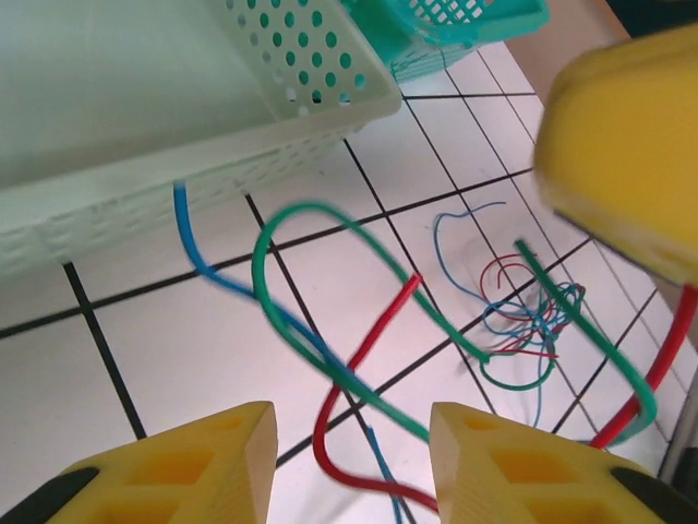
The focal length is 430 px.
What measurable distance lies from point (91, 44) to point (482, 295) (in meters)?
0.305

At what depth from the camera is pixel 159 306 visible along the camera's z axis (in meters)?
0.201

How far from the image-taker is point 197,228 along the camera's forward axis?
22.7cm

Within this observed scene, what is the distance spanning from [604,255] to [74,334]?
0.521 metres

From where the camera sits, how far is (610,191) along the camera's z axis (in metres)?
0.061

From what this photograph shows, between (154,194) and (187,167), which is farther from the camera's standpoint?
(154,194)

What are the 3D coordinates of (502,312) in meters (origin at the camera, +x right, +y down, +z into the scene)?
(0.123, 0.038, 0.342)

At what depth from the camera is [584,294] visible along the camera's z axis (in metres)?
0.391

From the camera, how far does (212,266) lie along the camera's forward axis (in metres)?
0.223

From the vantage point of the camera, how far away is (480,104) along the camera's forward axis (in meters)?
0.476

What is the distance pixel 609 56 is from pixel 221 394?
0.191 meters

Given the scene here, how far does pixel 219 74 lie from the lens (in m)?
0.275

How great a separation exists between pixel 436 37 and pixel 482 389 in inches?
8.80

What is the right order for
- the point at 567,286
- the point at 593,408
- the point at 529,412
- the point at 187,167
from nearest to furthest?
the point at 187,167
the point at 529,412
the point at 593,408
the point at 567,286

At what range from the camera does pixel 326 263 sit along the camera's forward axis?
0.872 ft

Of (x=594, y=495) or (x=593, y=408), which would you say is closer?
(x=594, y=495)

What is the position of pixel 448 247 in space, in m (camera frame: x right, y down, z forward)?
(0.080, -0.014, 0.340)

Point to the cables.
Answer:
(259,278)
